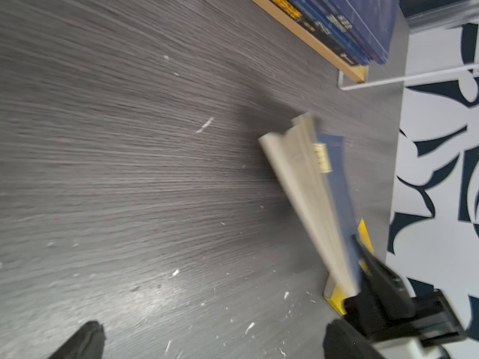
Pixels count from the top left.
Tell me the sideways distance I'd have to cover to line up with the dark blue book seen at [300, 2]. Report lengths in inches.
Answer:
Estimate: 2.7in to the right.
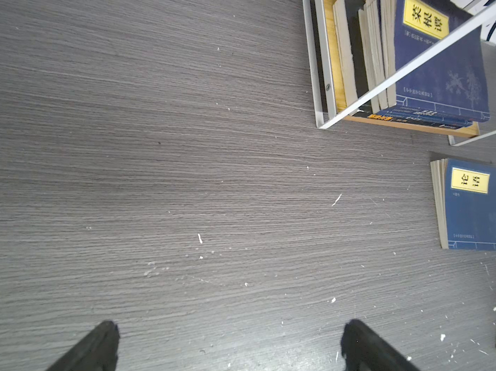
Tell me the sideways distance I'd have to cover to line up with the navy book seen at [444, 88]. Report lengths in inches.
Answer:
Estimate: 10.5in to the right.
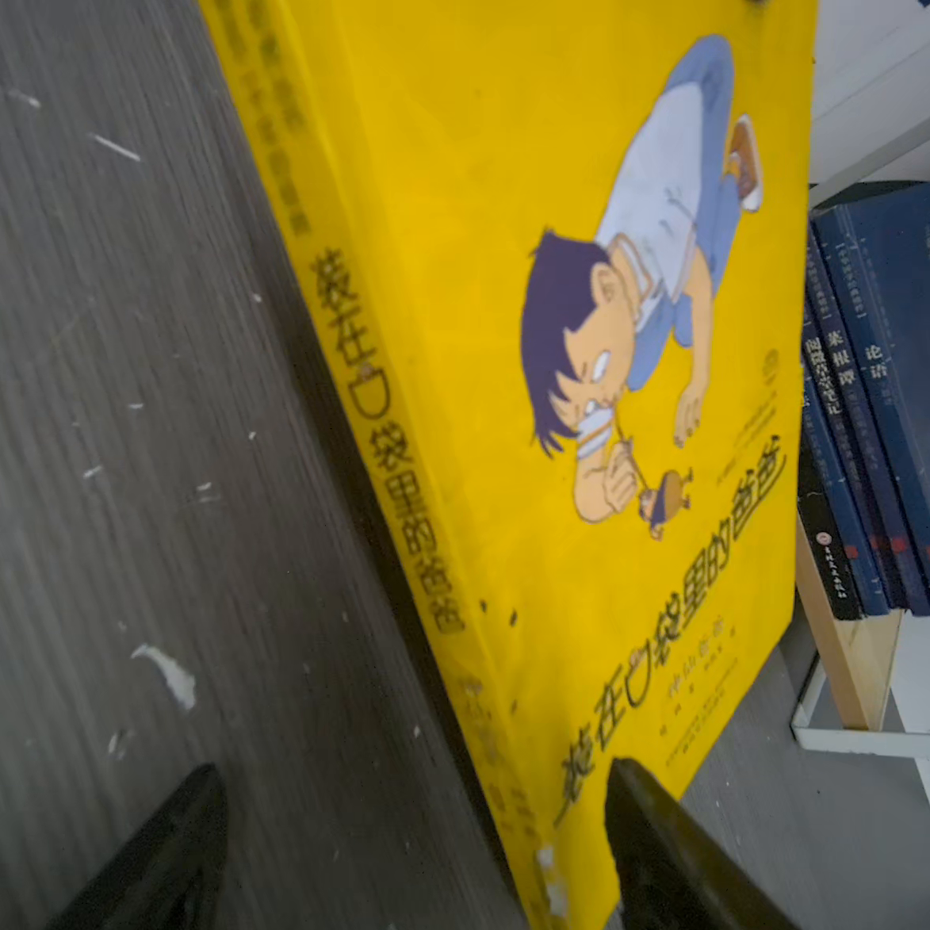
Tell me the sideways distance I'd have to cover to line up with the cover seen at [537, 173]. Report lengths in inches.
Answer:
Estimate: 0.8in to the right.
